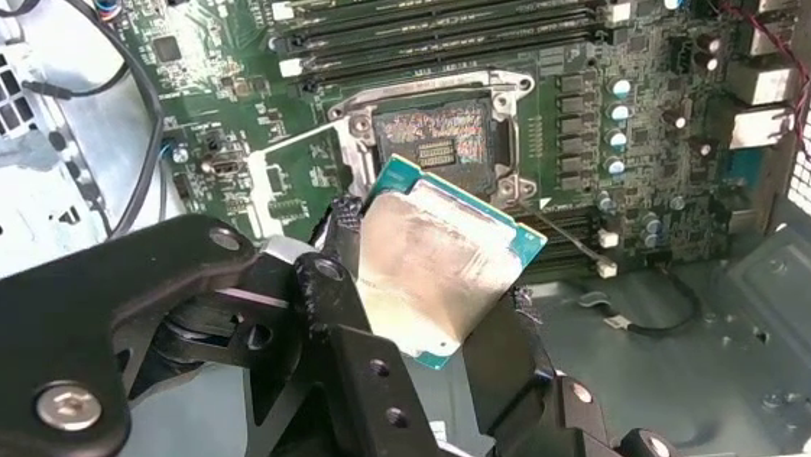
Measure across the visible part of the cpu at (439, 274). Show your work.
True span: about 4.0 cm
Edges: (359, 228), (492, 304)
Span in pixels = sqrt((492 - 359)^2 + (304 - 228)^2) = 153 px
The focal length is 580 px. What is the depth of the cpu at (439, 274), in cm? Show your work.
Distance from the camera = focal length * true span / span in pixels = 580 * 4.0 / 153 = 15.2 cm
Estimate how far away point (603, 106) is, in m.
0.28
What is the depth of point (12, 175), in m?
0.23
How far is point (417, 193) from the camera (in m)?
0.13
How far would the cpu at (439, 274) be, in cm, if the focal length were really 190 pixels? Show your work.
Distance from the camera = focal length * true span / span in pixels = 190 * 4.0 / 153 = 5.0 cm
